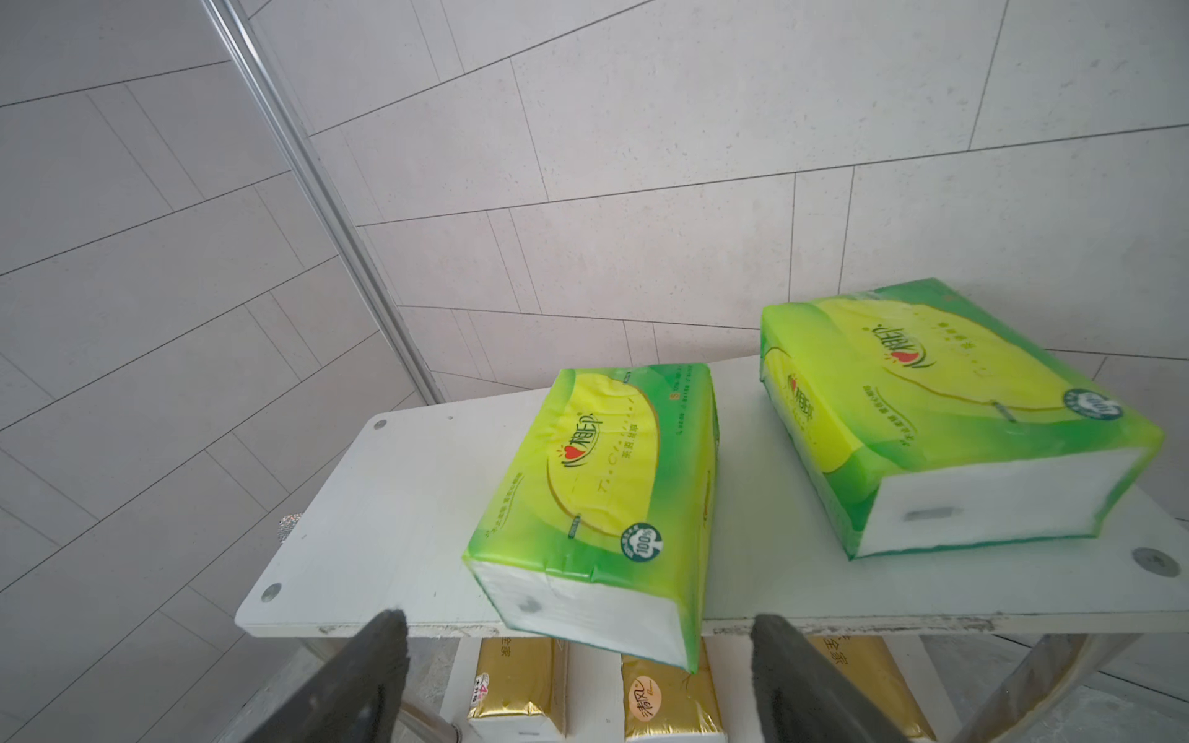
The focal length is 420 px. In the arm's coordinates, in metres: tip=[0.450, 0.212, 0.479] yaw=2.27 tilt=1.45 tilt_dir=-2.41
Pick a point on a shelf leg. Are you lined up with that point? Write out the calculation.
Shelf leg: at (1062, 659)
Going straight down, the gripper lands at: (621, 720)
Gap right in the image ≈ 0.207 m
Gap up in the image ≈ 0.057 m
Image right, in the arm's axes = (cos(yaw), sin(yaw)) = (cos(2.27), sin(2.27)) = (-0.644, 0.765)
Image up, in the arm's axes = (-sin(yaw), cos(yaw)) = (-0.765, -0.644)
Move = gap right × image right + gap up × image up = 0.207 × (-0.644, 0.765) + 0.057 × (-0.765, -0.644) = (-0.177, 0.122) m
Goal = tip + move = (0.450, 0.212) + (-0.177, 0.122) = (0.273, 0.334) m
Length of the move = √((-0.177)² + 0.122²) = 0.215 m
Lined up (within 0.02 m)? 0.215 ≥ 0.02, so no
